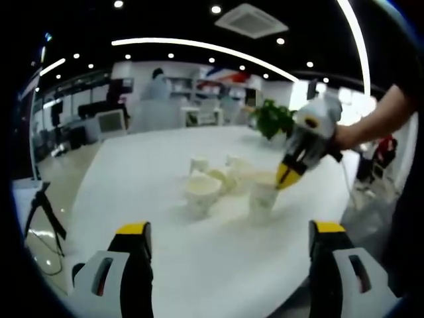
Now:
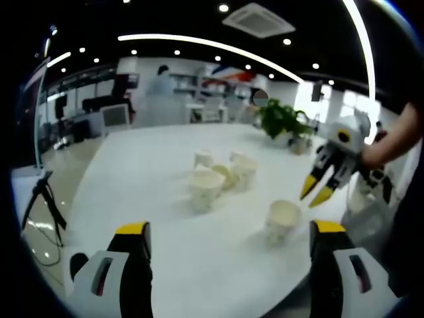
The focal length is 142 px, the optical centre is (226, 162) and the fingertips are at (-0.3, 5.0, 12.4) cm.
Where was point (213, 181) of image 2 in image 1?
[210, 187]
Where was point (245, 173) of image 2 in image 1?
[242, 177]
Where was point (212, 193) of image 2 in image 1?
[209, 199]
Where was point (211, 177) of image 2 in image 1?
[207, 183]
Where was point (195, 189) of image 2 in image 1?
[191, 196]
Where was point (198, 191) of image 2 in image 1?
[194, 198]
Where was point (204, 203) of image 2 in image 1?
[200, 209]
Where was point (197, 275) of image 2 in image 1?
[198, 280]
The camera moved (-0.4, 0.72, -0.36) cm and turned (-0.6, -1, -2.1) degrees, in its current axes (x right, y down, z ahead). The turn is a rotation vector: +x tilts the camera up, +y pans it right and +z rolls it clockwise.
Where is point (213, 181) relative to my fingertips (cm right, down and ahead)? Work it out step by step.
Same point in image 1: (210, 187)
Lens distortion: small
With the camera's turn undone = (210, 187) rotated by (0.6, 1, 2.1) degrees = (212, 185)
Disparity in y = 185 - 181 = 4 px, too small to triangulate
Depth by eye: about 30.5 cm
Right of the camera = (x - centre x) * depth / focal length = (213 - 226) * 30.5 / 142 = -2.8 cm
Down from the camera = (y - centre y) * depth / focal length = (181 - 162) * 30.5 / 142 = 4.1 cm
From the fingertips = (right, down, depth) - fingertips = (-2.8, 4.1, 30.5) - (-0.3, 5.0, 12.4) = (-2.5, -0.9, 18.1) cm
Would closing now pinch that exact spot? no
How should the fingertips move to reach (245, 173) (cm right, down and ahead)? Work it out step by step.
Same point in image 1: (242, 177)
Lens distortion: small
With the camera's turn undone = (242, 177) rotated by (0.6, 1, 2.1) degrees = (244, 176)
Disparity in y = 176 - 173 = 3 px, too small to triangulate
Depth by eye: about 38.5 cm
Right of the camera: about 5.1 cm
Down from the camera: about 2.8 cm
From the fingertips = (right, down, depth) - fingertips = (5.1, 2.8, 38.5) - (-0.3, 5.0, 12.4) = (5.4, -2.2, 26.1) cm
Would closing now pinch that exact spot? no
